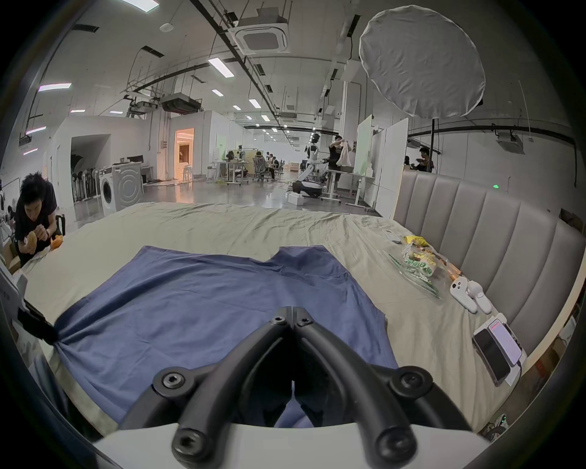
How far away from the viewer does pixel (367,101) sit? Answer in m. A rough figure will do.
Answer: 4.6 metres
Can you see whether pixel (228,269) or pixel (379,109) is farther from the camera?
Answer: pixel (379,109)
Pixel (401,136) — depth? Answer in m. A rough figure will do.
Answer: 2.1 metres
Pixel (401,136) and pixel (430,243): distance? Answer in m. A rough figure will do.
Answer: 2.4 metres
How much is the distance from pixel (379,109) to pixel (367,101)? Answer in m. A rough figure will do.
Answer: 0.8 metres
Roughly how far is pixel (228,269) from pixel (209,175) in the actual scene? Answer in m. A rough figure will do.
Answer: 7.0 metres
Say the depth of pixel (430,243). Answer in m. A rough figure will do.
Answer: 0.7 metres
distance from camera to pixel (209,175)? Answer in m. A rough figure will do.
Answer: 6.2 metres
